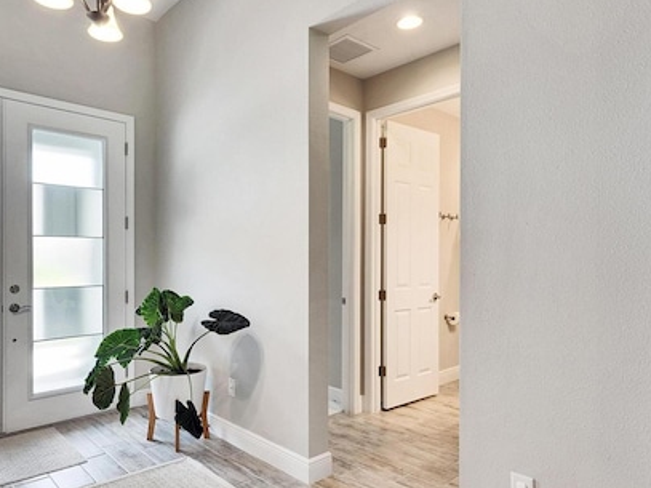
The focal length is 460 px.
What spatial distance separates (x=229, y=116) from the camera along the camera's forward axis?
303cm

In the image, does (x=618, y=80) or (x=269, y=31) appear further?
(x=269, y=31)

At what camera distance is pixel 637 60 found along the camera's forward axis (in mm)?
1573

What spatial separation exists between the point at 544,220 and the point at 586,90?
1.45ft

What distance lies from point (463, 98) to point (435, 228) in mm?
2469

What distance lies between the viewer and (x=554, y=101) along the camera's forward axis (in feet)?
5.67

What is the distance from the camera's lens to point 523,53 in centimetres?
180

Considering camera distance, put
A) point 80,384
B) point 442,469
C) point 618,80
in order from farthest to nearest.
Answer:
point 80,384 > point 442,469 > point 618,80

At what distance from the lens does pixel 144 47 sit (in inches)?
146

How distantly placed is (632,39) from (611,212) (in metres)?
0.54

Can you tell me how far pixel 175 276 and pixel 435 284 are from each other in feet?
7.64

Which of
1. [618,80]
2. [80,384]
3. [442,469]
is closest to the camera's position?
[618,80]

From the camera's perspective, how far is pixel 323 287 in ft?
8.55

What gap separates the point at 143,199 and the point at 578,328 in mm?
3174

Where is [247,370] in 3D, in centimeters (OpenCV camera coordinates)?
(-52, 81, 289)

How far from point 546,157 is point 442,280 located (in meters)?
3.06

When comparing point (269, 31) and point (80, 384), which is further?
point (80, 384)

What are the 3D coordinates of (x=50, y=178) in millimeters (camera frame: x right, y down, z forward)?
(-2004, -476, 3121)

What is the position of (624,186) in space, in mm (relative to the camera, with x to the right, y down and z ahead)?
(930, -179, 1589)

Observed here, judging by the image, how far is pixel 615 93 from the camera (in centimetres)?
161

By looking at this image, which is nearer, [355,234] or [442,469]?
[442,469]

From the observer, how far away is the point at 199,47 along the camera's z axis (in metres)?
3.31

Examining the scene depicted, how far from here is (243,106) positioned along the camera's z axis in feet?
9.61
